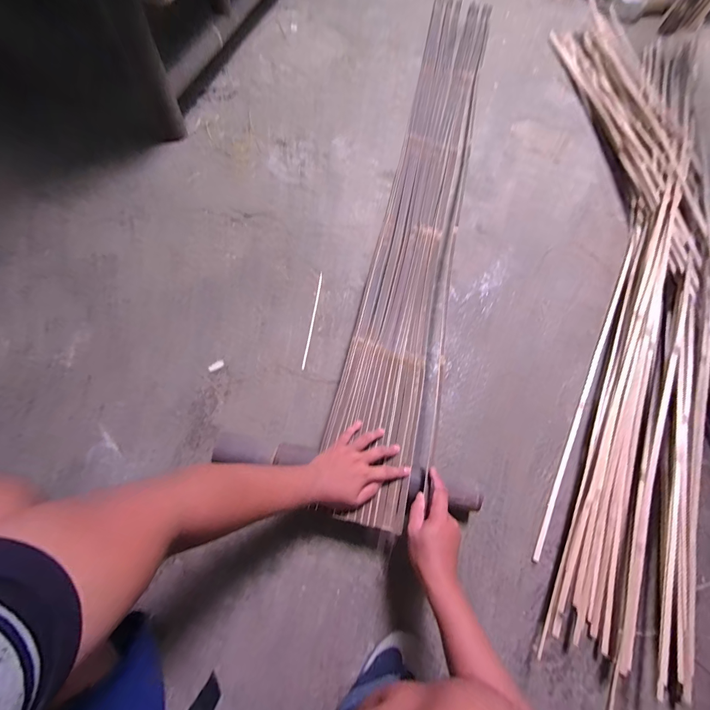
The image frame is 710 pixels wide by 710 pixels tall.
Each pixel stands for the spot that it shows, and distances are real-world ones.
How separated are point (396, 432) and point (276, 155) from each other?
0.88 metres

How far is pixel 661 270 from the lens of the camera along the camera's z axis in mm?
752

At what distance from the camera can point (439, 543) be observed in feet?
1.62

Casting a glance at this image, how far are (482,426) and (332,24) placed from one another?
161.3 cm

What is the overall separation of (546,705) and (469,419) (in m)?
0.47

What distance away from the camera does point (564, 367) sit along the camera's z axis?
78.6 cm

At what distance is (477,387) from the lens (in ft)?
2.49

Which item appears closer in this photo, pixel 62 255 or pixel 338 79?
pixel 62 255

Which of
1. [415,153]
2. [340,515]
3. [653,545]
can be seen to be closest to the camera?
[340,515]

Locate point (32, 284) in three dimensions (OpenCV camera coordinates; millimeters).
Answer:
(-735, -160, 767)

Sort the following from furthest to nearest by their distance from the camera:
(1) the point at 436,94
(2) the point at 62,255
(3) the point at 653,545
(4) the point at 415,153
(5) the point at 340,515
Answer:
1. (1) the point at 436,94
2. (4) the point at 415,153
3. (2) the point at 62,255
4. (3) the point at 653,545
5. (5) the point at 340,515

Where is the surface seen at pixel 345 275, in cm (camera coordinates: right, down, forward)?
(-2.4, -20.1, 84.9)

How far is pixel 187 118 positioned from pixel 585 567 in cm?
150.9

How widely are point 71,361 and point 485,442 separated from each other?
2.896 feet

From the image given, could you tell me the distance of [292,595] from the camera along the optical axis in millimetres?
577

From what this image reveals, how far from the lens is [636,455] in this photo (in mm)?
680

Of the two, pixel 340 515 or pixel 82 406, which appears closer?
pixel 340 515

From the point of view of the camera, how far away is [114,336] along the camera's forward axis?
0.73 metres

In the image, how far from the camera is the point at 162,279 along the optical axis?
812mm

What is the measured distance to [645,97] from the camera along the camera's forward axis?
3.795 ft

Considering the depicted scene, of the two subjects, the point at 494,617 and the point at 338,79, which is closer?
the point at 494,617

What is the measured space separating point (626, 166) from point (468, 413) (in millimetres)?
942

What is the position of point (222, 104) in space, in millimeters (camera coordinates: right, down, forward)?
(-428, -806, 1086)
